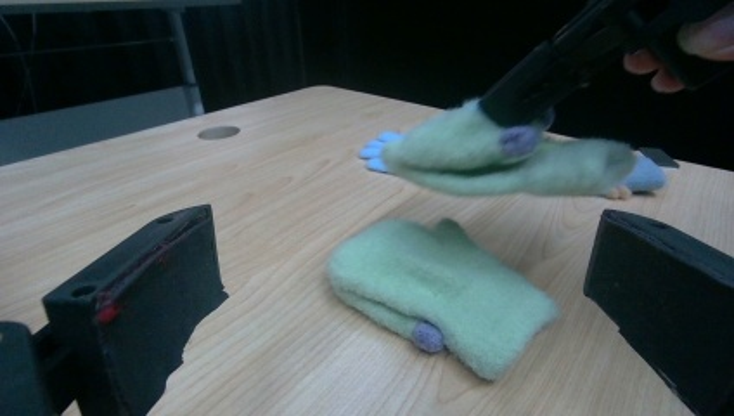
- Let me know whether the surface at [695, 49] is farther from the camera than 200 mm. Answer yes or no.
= no
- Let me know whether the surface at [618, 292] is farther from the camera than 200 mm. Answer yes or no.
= no
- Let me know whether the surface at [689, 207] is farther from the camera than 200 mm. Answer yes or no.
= yes
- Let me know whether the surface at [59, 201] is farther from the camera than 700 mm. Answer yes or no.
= no
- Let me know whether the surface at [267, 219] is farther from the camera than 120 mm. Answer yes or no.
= yes
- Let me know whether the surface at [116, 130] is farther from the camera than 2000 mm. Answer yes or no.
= no
